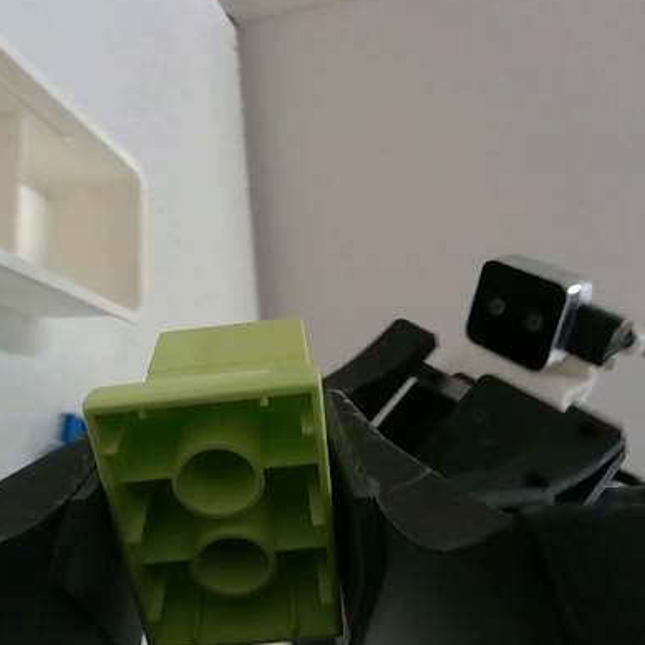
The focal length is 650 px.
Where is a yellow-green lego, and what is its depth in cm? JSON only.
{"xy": [237, 410], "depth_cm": 10.0}
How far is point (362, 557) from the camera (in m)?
0.09
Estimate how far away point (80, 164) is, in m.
0.36
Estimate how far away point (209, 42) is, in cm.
73.8
